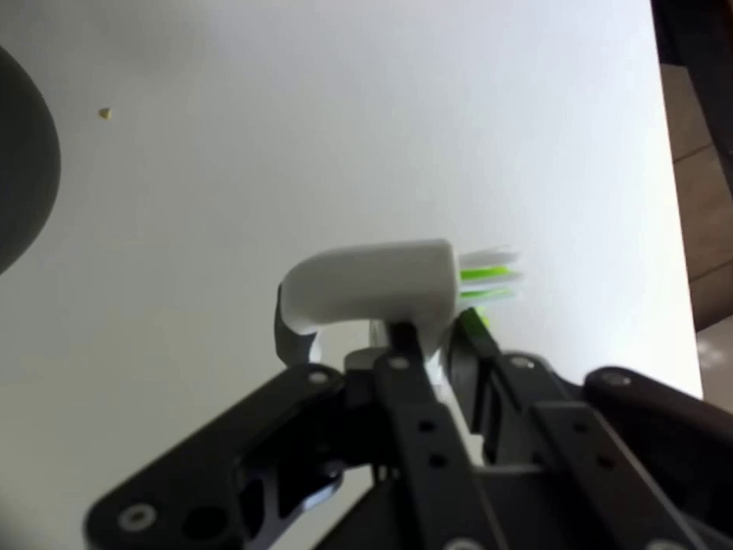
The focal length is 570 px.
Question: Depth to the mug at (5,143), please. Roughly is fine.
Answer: 16 cm

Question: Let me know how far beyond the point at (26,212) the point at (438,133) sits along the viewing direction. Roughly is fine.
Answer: 10 cm

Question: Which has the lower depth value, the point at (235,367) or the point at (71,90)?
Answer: The point at (71,90)

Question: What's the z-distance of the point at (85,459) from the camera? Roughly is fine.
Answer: 32 cm

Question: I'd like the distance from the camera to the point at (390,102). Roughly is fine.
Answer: 28 cm

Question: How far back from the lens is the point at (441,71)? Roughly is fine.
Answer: 28 cm

